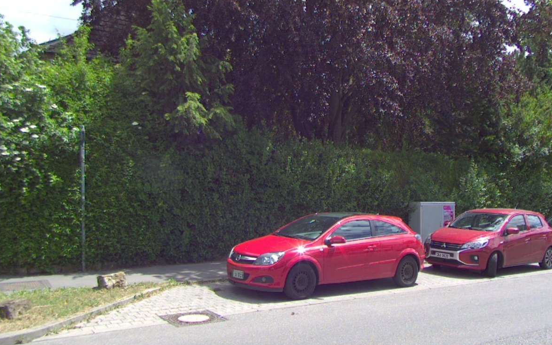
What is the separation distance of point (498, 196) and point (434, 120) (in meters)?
4.26

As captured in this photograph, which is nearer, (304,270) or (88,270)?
(304,270)

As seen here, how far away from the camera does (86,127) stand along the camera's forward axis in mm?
10154

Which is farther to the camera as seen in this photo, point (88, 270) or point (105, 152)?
point (105, 152)

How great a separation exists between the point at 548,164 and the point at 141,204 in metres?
17.4

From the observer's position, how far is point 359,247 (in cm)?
854

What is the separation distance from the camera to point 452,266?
11.4 metres

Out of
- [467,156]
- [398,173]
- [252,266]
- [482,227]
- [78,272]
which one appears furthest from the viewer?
[467,156]

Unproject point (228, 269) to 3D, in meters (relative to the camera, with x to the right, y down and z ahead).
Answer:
(-0.83, 1.62, 7.94)

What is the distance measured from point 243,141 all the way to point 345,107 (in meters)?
7.23

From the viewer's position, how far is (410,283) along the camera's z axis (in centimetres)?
908

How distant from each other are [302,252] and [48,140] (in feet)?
19.3

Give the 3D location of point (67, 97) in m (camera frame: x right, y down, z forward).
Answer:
(-4.71, -1.61, 10.20)

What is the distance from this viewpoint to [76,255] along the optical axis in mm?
9744

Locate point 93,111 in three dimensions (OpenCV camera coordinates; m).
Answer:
(-4.18, -1.34, 10.43)

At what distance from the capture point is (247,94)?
1251cm

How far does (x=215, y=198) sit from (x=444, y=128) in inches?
494

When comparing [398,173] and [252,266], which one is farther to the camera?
[398,173]

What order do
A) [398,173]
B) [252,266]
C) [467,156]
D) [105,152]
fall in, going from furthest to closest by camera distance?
[467,156] → [398,173] → [105,152] → [252,266]

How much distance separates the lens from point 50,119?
953 cm

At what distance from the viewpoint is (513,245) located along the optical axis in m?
11.4

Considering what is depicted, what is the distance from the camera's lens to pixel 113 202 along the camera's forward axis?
33.4 ft

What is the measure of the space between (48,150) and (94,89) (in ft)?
6.30
